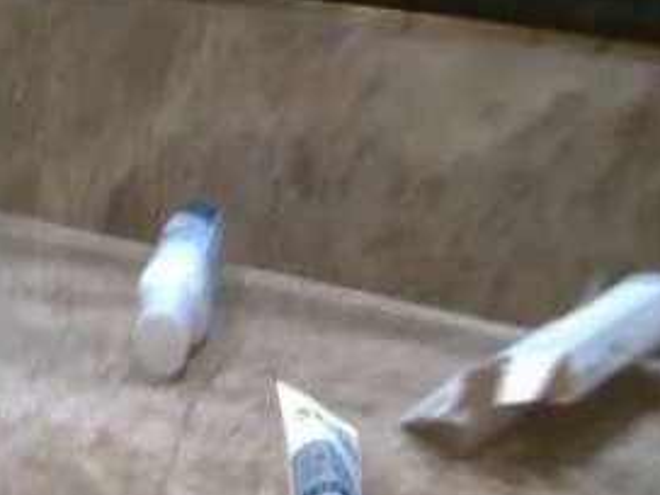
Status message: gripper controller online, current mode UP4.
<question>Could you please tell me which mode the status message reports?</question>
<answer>The mode is UP4.</answer>
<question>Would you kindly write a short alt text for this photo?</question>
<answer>Blurry close-up of three mostly white items resting on brown upholstery-like material.</answer>
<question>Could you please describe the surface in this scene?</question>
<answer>It is a soft-looking brown surface, like a couch or cushion, with a darker brown section rising behind it.</answer>
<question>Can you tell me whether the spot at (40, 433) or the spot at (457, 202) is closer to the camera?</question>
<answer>The spot at (40, 433) is the nearer one.</answer>
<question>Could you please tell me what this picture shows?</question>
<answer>It is a blurry view of a white bottle-like object with a dark blue end, a long white carton with open flaps, and the white and grey end of what looks like a tube, all on a brown fabric-like surface.</answer>
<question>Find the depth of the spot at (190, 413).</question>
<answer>34.7 cm.</answer>
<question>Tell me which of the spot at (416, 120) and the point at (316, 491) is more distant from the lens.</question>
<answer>Farther: the spot at (416, 120)</answer>
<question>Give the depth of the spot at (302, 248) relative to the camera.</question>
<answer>Its depth is about 50.1 cm.</answer>
